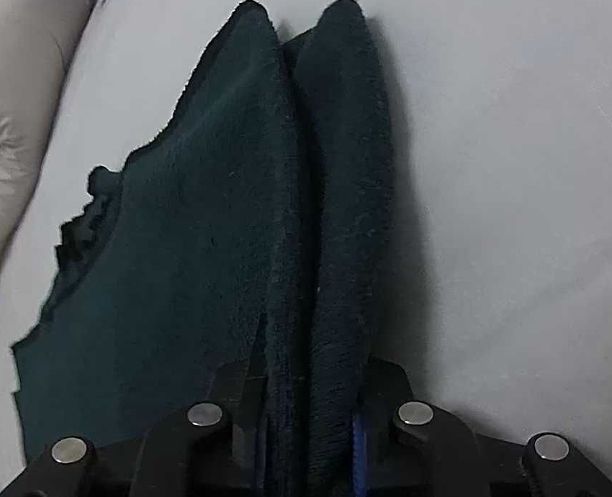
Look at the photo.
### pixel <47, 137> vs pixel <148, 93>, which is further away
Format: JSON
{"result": "pixel <47, 137>"}

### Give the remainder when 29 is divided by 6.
The remainder is 5.

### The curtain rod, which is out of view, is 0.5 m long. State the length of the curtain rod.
The curtain rod is 0.5 m long.

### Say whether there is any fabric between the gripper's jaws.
Yes, there is.

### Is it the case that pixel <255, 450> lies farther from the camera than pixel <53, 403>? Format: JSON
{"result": false}

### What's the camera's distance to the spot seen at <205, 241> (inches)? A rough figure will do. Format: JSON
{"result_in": 7}

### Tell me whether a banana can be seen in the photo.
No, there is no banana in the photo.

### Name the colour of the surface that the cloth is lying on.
The surface is a pale grey or white.

